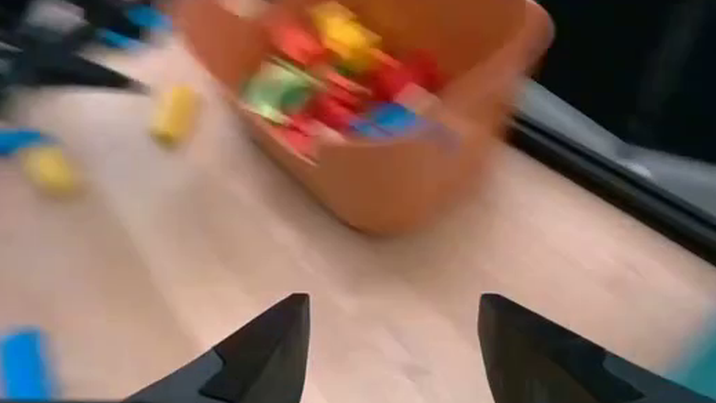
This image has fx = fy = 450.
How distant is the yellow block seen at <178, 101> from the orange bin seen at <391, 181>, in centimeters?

29.7 centimeters

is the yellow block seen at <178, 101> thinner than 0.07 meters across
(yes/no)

yes

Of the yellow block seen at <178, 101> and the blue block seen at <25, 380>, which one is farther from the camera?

the yellow block

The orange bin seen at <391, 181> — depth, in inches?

11.2 inches

